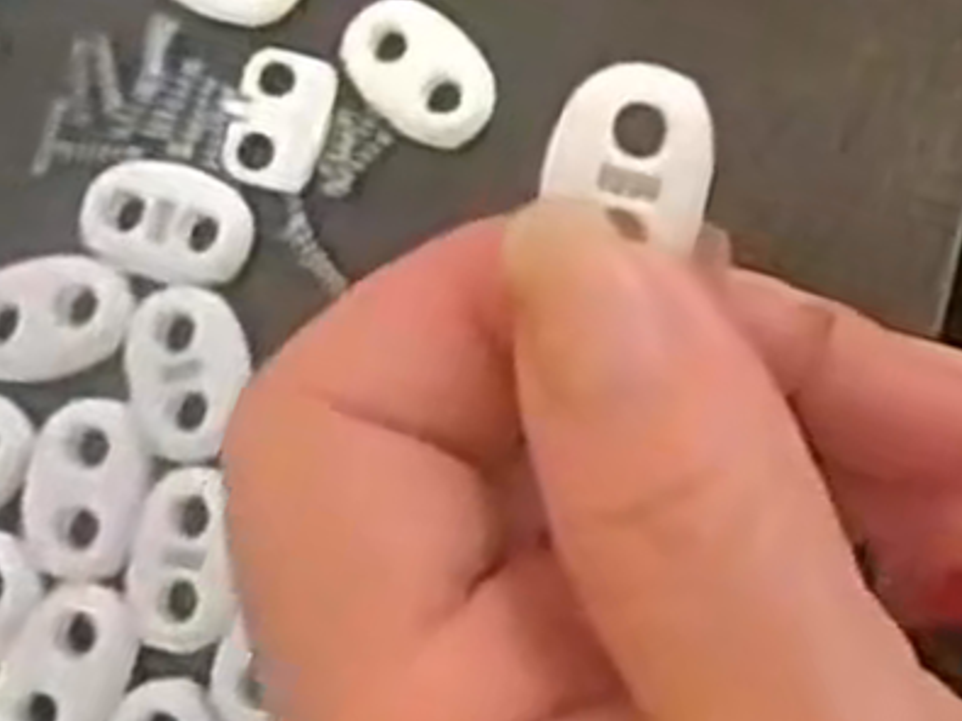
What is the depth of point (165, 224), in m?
0.240
